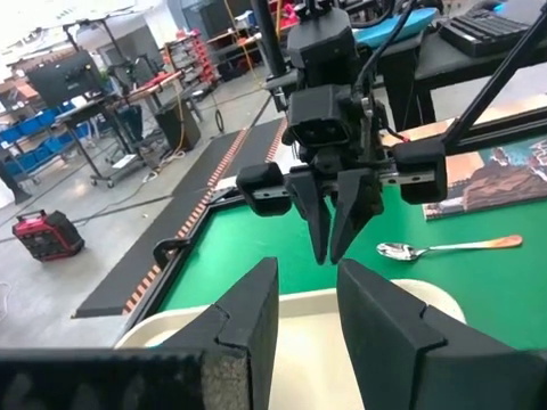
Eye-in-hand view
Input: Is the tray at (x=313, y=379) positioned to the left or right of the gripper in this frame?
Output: Right.
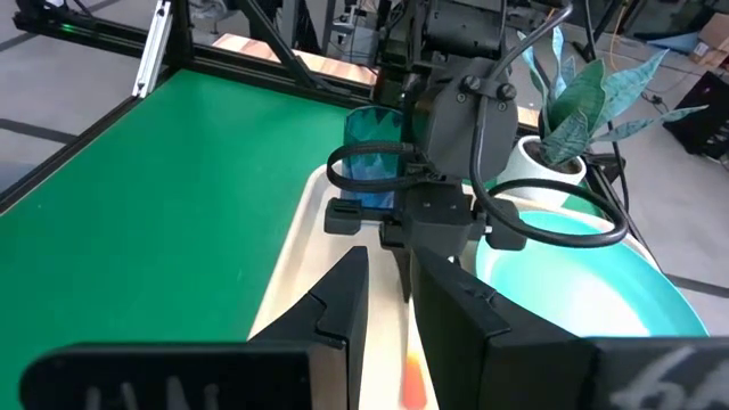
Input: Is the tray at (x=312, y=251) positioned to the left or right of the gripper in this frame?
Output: Left.
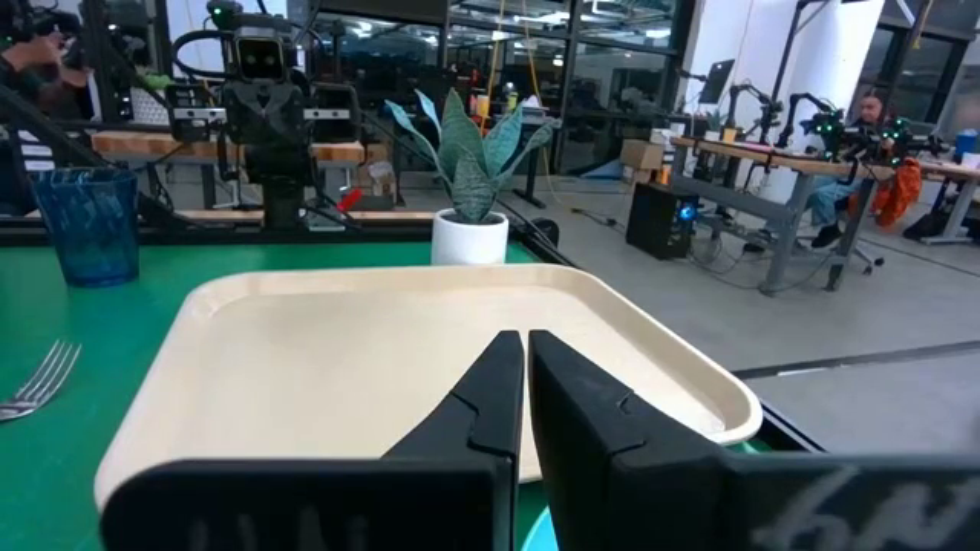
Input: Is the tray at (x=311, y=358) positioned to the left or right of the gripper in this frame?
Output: Left.
